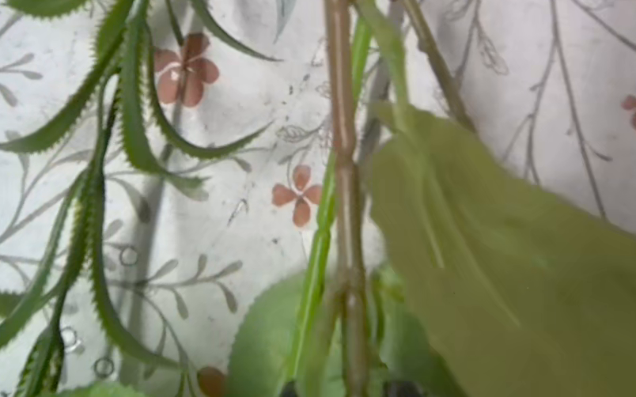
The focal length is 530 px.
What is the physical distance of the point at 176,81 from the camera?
0.150 metres

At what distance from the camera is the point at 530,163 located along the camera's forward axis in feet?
0.503

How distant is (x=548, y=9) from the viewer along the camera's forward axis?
0.148 meters

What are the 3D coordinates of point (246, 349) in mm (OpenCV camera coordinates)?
(-19, 38, 157)

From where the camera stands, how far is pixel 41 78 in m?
0.150

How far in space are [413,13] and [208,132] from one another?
67mm

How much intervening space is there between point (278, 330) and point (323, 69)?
68mm

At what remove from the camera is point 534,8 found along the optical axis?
14.7 centimetres

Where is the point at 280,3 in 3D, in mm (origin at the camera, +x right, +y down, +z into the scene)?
(-11, -52, 147)

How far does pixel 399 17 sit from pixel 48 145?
0.343ft

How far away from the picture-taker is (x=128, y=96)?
0.467ft

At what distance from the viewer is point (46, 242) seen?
0.511 feet

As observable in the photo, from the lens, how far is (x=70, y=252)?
0.150 meters

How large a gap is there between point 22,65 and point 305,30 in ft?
0.262
